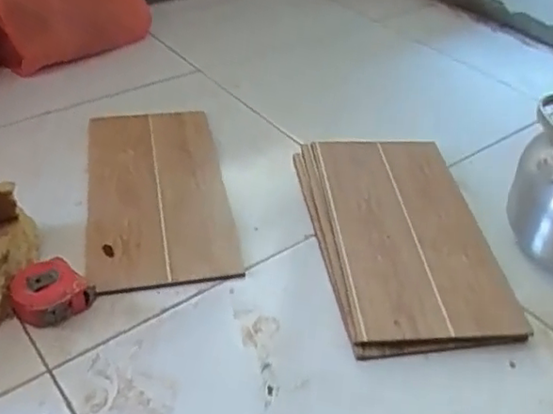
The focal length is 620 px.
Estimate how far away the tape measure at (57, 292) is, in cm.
71.3
